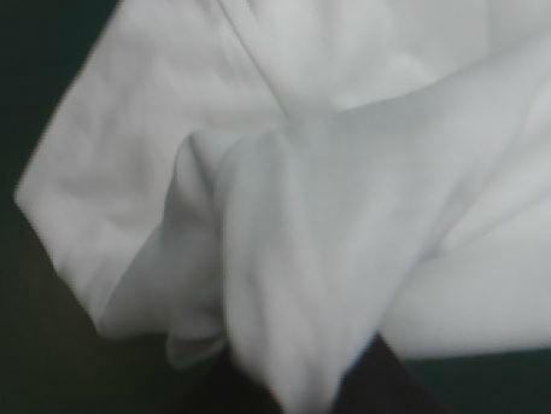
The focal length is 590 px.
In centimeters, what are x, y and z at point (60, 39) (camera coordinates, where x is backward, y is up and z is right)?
(-22.6, 6.4, -8.1)

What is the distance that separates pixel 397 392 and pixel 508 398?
19.6 cm

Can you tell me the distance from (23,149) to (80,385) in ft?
0.32

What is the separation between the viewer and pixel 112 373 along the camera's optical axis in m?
0.25

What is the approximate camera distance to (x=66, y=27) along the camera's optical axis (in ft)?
0.74

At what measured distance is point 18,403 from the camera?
25.3 cm

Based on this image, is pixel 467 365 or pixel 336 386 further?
pixel 467 365

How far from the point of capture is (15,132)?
0.23 meters

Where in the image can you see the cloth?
(322, 254)

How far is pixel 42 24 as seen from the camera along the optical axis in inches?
8.90

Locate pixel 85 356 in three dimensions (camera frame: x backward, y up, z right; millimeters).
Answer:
(-248, -59, -75)

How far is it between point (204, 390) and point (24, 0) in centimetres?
19.6

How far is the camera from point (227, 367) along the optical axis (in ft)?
0.28

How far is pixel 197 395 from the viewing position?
79 millimetres

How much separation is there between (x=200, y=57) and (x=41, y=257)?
0.10 metres

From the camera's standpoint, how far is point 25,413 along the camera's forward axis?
25.3cm

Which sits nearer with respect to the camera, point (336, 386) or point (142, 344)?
point (336, 386)
